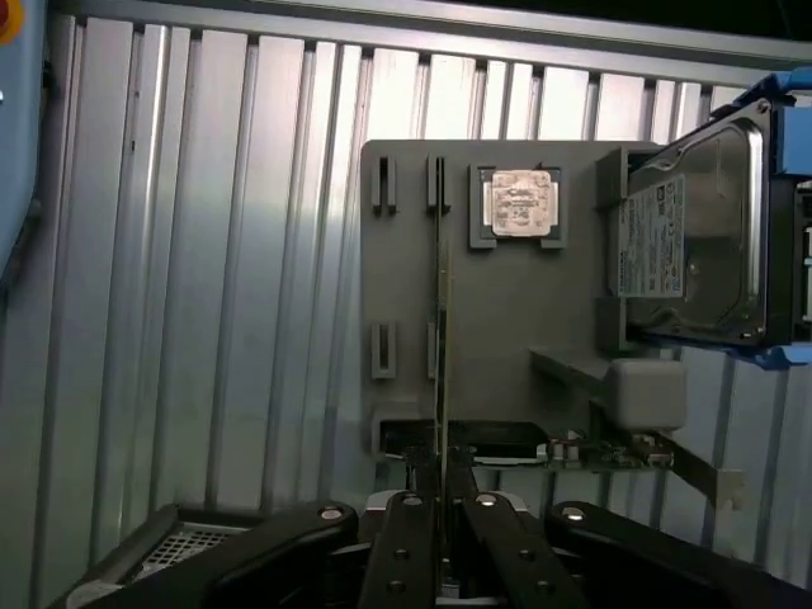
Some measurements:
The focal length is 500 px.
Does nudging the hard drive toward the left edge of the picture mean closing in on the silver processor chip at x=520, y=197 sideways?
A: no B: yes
B
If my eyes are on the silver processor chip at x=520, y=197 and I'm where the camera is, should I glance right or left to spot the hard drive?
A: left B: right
B
